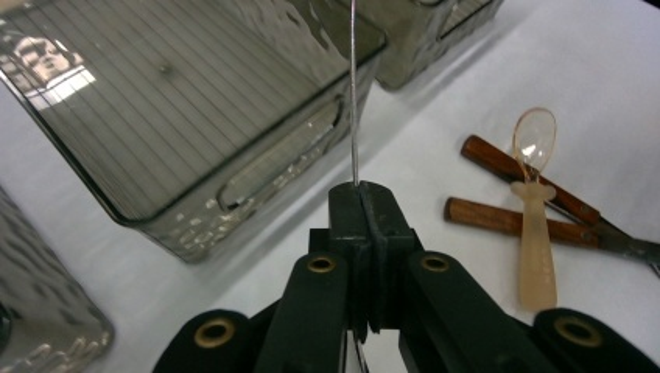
The spot at pixel (x=198, y=195) has a depth from the camera of 136 millimetres.
The vector from the spot at pixel (x=464, y=131) to the spot at pixel (x=363, y=146) has a length of 79 millimetres.
The estimated depth of the spot at pixel (x=198, y=114) from the camera is 234 millimetres.
The distance between the lens and the spot at pixel (x=464, y=131) is 252 millimetres.
